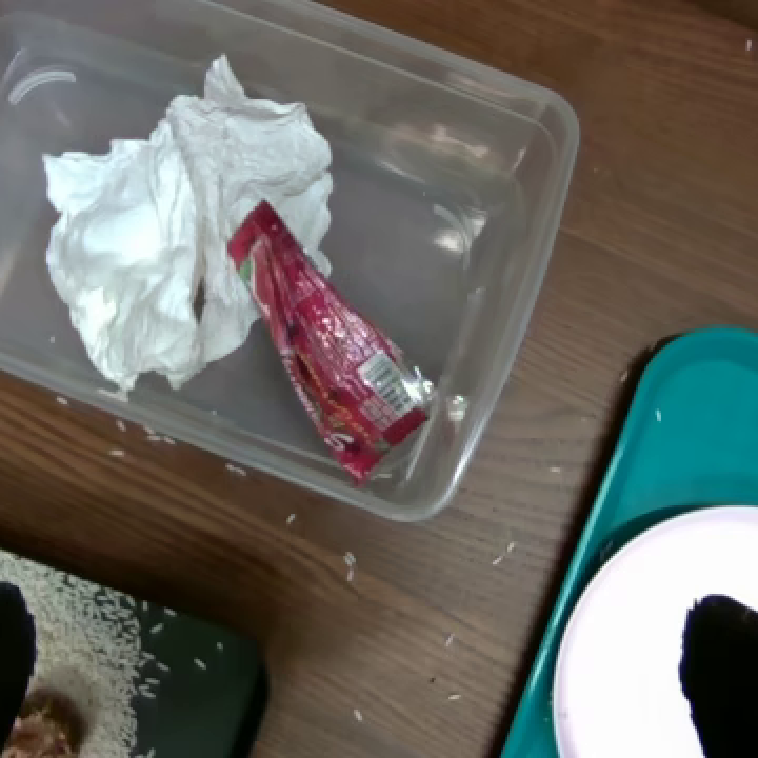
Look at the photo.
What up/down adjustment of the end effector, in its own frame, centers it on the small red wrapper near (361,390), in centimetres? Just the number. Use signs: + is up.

-8.3

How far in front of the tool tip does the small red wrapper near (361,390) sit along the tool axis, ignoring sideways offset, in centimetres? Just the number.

23.6

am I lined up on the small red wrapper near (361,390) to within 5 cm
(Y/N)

N

